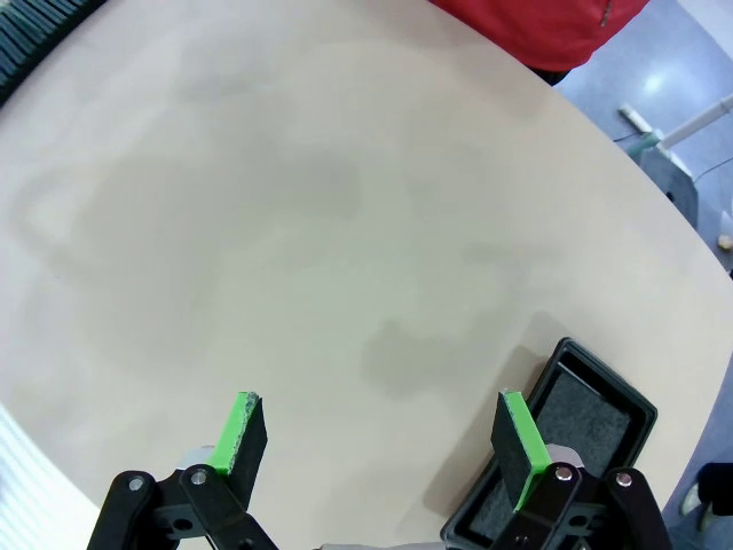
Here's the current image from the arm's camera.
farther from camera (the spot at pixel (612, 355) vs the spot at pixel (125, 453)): The spot at pixel (612, 355).
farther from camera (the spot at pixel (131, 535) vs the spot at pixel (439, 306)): The spot at pixel (439, 306).
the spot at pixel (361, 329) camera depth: 31.2 cm.
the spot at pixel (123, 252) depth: 29.9 cm.
